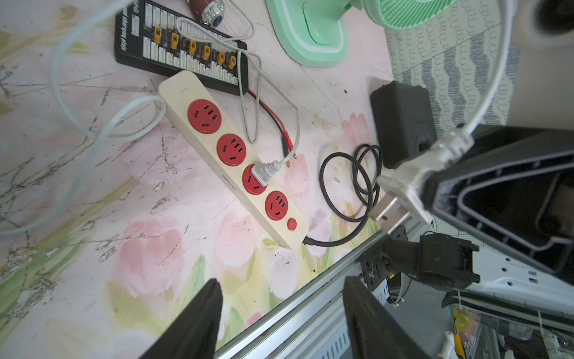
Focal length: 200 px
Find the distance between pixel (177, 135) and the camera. 23.4 cm
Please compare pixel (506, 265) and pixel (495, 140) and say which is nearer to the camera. Pixel (495, 140)
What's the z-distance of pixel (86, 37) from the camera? 19.5 cm
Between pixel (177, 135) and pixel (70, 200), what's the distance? 10.7 cm
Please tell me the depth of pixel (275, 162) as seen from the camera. 23.2 cm
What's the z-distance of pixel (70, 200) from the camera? 17.8 cm
